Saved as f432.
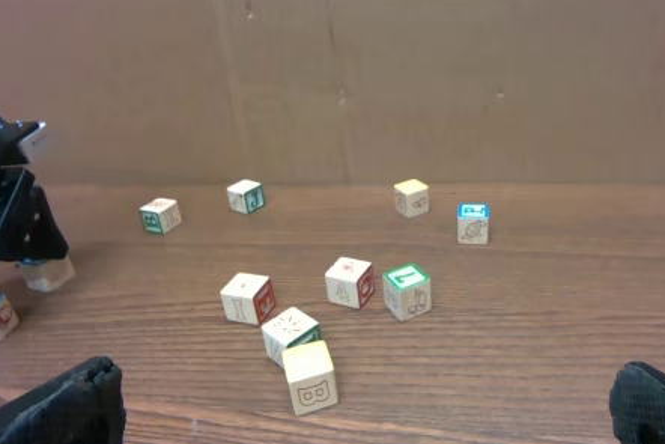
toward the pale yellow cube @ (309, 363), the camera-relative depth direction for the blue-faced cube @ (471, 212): closer
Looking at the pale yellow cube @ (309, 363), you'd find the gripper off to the right in this shot.
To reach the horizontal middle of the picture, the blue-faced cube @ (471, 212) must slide left.
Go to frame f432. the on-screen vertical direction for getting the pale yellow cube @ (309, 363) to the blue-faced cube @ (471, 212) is up
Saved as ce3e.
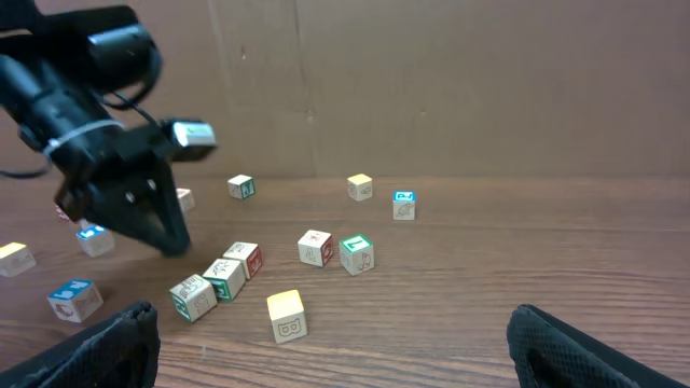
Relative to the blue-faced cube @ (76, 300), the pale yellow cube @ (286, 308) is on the right in the image.
